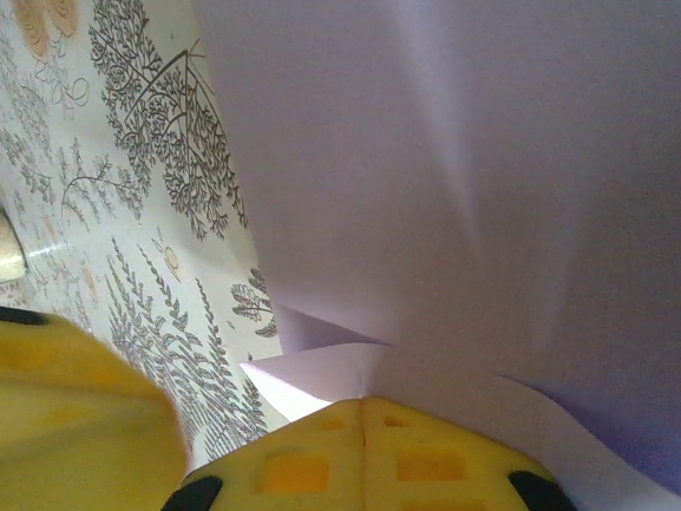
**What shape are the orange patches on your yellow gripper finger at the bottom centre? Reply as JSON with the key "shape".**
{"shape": "roughly rectangular"}

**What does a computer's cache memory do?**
It keeps frequently used data close to the processor so it can be reached faster.

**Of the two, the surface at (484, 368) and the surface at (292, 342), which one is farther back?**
the surface at (292, 342)

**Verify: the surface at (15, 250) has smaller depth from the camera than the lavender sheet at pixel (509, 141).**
nope

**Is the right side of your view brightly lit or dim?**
Dim and shadowed

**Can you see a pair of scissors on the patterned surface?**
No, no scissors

